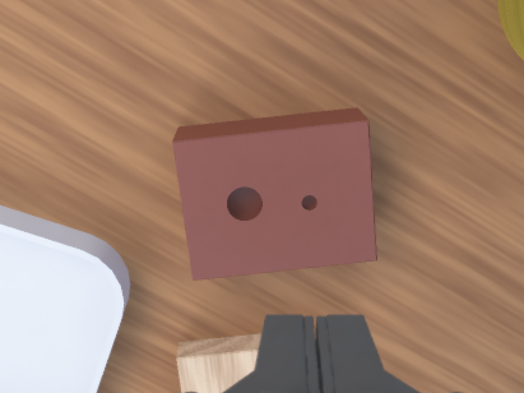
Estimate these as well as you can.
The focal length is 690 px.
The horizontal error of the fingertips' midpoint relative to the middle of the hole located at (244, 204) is 1.3 centimeters.
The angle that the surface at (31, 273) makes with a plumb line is 90°.
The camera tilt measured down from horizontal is 72°.
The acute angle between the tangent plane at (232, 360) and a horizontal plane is 1°.
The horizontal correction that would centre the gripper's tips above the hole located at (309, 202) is 0.8 centimeters.
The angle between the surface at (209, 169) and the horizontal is 0°.
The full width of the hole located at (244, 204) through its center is 1.2 centimeters.
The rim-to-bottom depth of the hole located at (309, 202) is 0.4 centimeters.
